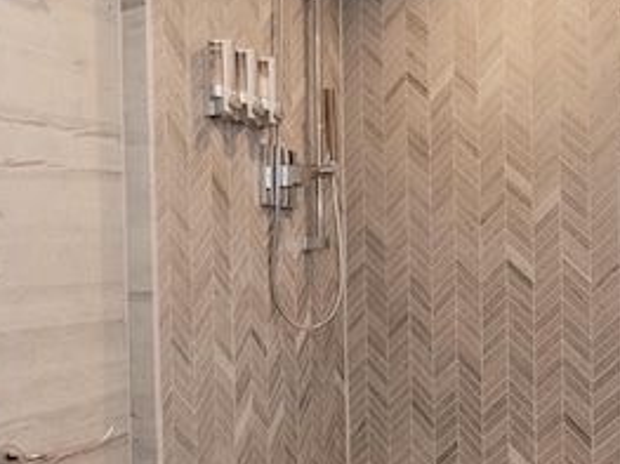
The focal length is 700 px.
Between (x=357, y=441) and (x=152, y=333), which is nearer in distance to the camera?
(x=152, y=333)

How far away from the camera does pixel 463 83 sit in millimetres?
2087

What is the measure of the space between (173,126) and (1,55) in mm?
388

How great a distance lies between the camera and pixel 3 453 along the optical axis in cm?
129

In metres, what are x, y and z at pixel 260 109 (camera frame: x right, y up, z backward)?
(-0.12, 0.31, -1.79)

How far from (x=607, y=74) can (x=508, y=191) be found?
400 mm

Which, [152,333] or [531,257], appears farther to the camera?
[531,257]

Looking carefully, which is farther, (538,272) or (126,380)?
(538,272)

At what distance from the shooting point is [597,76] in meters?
1.91

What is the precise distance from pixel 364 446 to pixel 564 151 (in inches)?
43.4

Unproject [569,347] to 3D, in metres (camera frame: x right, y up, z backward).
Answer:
(0.72, -0.32, -1.93)

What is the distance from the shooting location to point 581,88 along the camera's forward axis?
1.93 m

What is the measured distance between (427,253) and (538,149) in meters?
0.44

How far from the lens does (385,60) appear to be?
7.29 feet

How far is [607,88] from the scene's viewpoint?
1896mm

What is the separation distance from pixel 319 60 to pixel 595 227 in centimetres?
91

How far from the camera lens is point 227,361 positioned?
1734 millimetres

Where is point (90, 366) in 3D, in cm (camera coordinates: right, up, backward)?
(-46, -28, -147)

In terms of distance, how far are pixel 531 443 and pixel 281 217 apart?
0.96 metres

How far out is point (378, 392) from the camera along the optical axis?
2.24 meters

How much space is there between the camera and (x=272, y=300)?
6.34 feet
